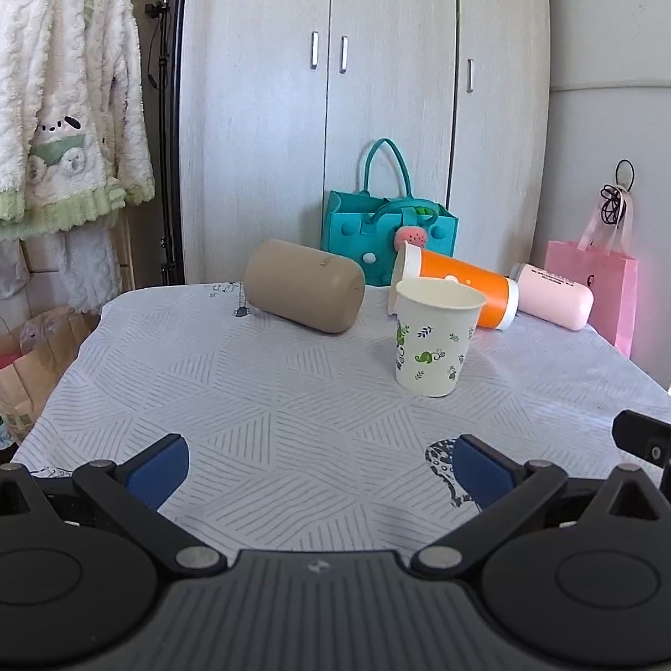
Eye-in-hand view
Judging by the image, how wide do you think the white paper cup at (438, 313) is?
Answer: about 5.7 centimetres
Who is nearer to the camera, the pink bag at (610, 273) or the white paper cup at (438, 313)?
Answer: the white paper cup
